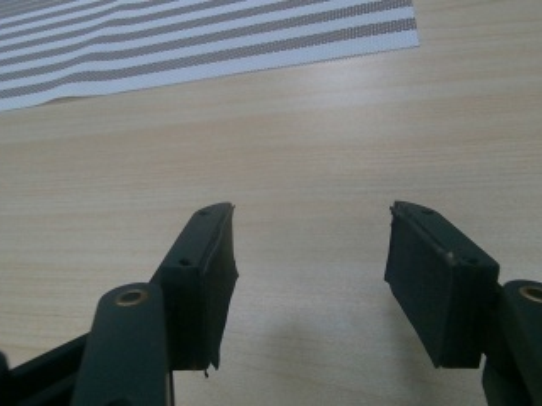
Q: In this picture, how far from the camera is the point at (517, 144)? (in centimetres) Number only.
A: 14.0
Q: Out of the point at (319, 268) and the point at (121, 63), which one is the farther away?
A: point at (121, 63)
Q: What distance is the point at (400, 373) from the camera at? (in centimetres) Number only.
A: 10.9
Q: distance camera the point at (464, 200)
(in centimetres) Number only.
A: 13.4
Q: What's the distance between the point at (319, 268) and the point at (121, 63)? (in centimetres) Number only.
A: 20.8
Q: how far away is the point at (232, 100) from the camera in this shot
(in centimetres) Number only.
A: 20.0
